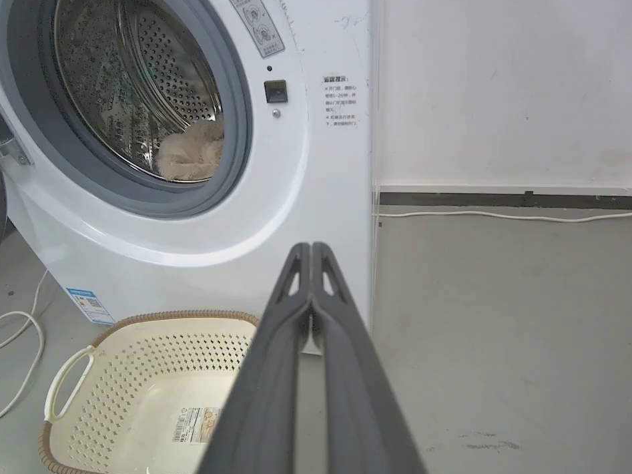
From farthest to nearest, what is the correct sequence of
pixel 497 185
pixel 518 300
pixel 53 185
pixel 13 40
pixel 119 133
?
pixel 497 185
pixel 518 300
pixel 119 133
pixel 53 185
pixel 13 40

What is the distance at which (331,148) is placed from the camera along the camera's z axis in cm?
33.5

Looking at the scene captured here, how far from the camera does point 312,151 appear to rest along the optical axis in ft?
1.12

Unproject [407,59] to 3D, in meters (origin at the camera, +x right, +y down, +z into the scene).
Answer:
(0.204, -0.401, 0.731)

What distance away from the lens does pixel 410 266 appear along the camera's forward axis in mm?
782

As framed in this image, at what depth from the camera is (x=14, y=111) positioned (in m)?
0.41

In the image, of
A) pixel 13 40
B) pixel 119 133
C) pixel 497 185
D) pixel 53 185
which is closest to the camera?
pixel 13 40

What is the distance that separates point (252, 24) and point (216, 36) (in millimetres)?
38

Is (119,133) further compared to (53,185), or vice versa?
(119,133)

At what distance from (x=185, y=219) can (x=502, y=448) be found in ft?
1.88

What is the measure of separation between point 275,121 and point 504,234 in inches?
28.01

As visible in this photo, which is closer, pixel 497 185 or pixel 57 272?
pixel 57 272

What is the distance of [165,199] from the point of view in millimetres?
473

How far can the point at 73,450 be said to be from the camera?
42.7cm

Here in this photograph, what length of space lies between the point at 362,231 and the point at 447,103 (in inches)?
21.85

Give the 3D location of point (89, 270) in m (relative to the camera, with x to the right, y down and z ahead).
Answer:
(-0.409, 0.059, 0.564)

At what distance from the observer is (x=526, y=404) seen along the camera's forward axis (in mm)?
522

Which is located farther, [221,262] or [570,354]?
[570,354]

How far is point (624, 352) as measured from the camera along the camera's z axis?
0.57m

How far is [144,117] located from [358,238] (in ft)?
1.62

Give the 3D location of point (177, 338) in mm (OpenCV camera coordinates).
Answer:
(-243, 175, 558)

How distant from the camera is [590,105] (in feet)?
2.37

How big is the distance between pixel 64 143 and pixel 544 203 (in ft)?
3.45
